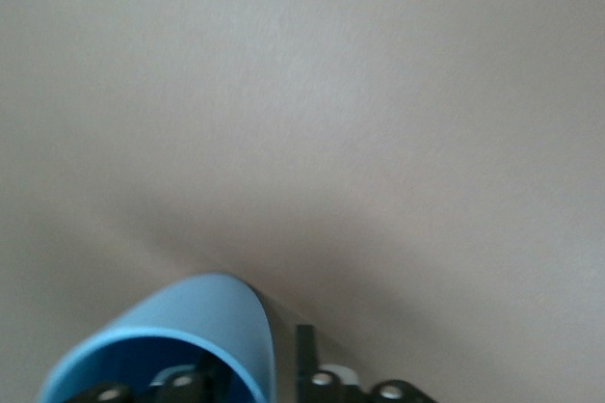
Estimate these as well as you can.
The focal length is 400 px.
How much space is there between your fingertips and the blue cup at column 186, row 321 in cm? Roughly is fine.
4 centimetres
